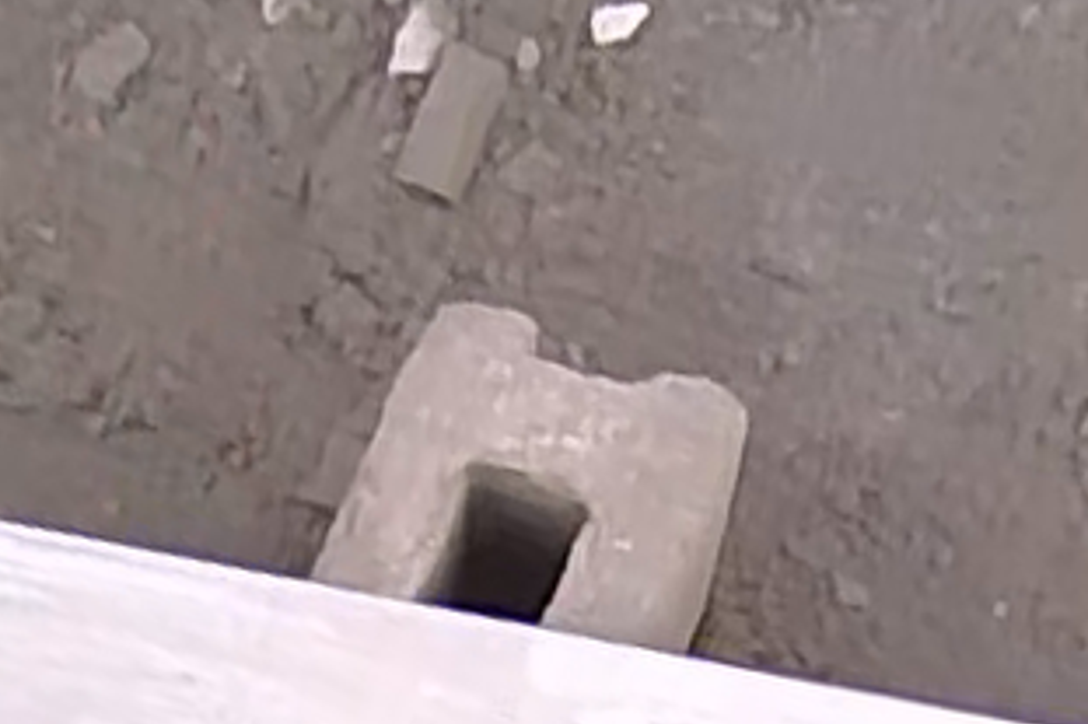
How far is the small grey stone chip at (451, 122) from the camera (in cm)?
80.3
